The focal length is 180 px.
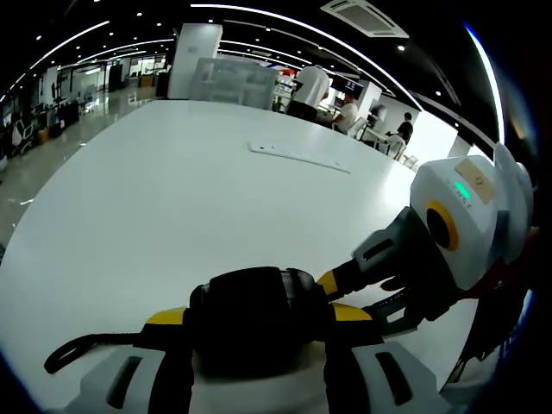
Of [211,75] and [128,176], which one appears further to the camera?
[211,75]

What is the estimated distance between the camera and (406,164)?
3642mm

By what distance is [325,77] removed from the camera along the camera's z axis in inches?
95.14

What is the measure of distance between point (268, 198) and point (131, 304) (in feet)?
0.724

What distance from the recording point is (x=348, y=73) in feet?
15.261

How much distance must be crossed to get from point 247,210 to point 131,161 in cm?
23.0

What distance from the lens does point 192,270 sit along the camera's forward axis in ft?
0.521

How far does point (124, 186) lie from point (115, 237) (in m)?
0.095

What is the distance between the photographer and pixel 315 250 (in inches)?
8.63

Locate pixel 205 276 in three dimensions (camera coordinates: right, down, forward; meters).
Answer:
(-0.055, 0.054, 0.158)

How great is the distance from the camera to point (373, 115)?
3.414 m

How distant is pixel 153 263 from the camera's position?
0.490 feet

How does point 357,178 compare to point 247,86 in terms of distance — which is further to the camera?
point 247,86

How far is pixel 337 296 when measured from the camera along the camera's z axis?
0.139m

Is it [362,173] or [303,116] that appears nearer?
[362,173]

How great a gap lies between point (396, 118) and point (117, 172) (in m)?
6.549

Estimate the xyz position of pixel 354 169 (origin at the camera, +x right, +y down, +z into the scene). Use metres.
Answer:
(0.278, -0.151, 0.506)
